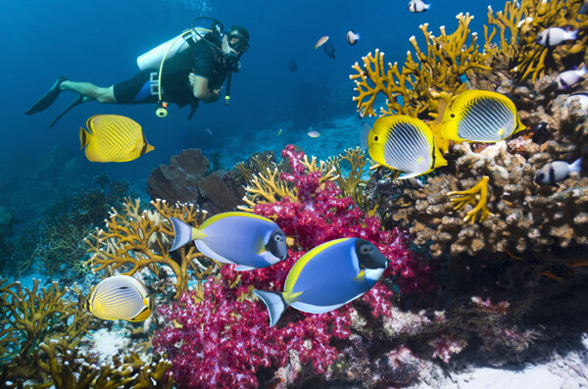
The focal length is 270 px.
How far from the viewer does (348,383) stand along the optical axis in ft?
9.95

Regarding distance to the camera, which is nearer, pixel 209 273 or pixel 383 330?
pixel 383 330

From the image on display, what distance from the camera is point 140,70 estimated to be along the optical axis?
7.11 m

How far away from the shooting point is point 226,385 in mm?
2439

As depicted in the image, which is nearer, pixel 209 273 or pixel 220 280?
pixel 220 280

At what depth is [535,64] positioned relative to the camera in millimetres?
2869

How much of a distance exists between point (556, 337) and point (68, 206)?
13210mm

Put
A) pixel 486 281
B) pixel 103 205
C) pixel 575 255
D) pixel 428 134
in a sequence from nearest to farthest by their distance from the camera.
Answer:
pixel 428 134, pixel 575 255, pixel 486 281, pixel 103 205

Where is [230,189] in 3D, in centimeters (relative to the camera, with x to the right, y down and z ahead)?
(-135, -10, 587)

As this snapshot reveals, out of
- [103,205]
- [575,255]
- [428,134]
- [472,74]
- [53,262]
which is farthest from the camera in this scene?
[103,205]

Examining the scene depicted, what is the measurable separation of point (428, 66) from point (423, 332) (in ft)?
9.58

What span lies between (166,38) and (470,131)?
89.7 m

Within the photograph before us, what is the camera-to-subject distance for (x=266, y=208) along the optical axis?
268cm

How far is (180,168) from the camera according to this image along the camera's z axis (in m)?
6.52

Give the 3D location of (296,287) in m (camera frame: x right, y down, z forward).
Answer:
(0.01, 0.50, 1.46)

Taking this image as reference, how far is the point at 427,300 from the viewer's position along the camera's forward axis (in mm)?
2715

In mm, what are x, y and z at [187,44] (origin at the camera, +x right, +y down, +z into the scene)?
(-2666, -3759, 6883)

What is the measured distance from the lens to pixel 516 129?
5.85ft

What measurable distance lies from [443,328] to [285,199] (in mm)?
2034

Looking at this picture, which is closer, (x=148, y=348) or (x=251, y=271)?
(x=251, y=271)

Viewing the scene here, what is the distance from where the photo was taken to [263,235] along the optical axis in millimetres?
1690

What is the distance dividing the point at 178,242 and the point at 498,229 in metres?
2.29

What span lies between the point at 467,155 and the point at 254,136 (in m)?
25.0
